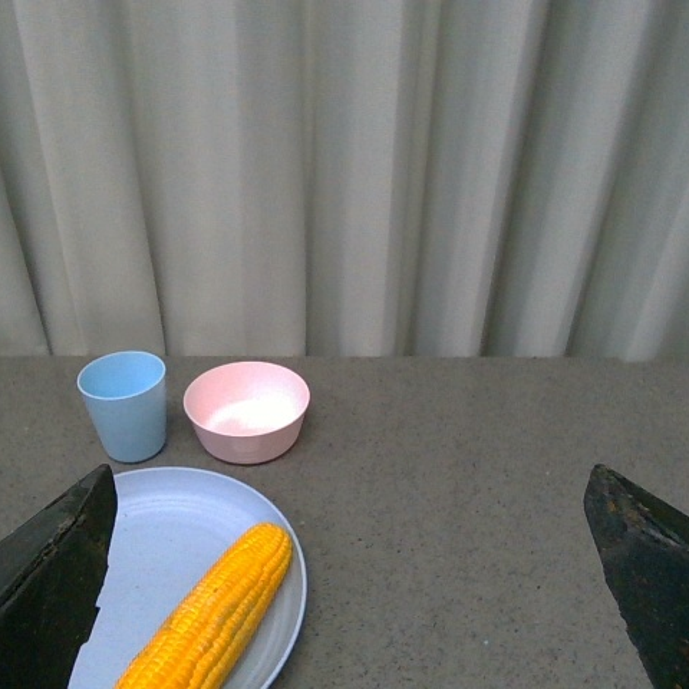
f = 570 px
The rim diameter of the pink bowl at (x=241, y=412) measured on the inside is 117 mm.
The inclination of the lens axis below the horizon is 29 deg.
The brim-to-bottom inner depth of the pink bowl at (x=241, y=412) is 40 mm.
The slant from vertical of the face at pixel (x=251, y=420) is 85 deg.
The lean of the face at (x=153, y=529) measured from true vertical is 88 deg.
